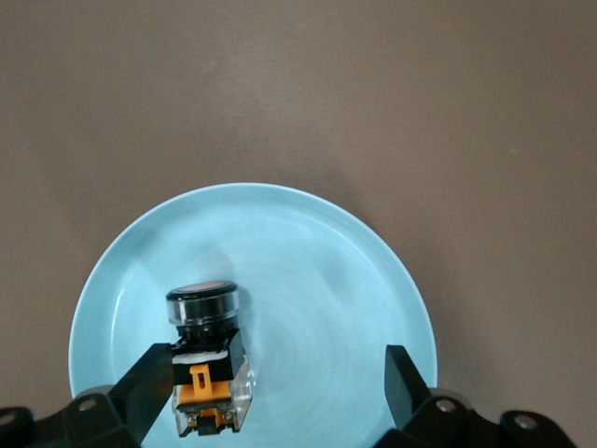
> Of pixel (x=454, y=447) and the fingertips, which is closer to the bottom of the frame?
Pixel (x=454, y=447).
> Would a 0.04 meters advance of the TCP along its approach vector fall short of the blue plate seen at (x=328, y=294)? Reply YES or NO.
NO.
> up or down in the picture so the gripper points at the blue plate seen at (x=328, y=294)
Up.
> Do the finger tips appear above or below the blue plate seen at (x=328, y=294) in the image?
Below.
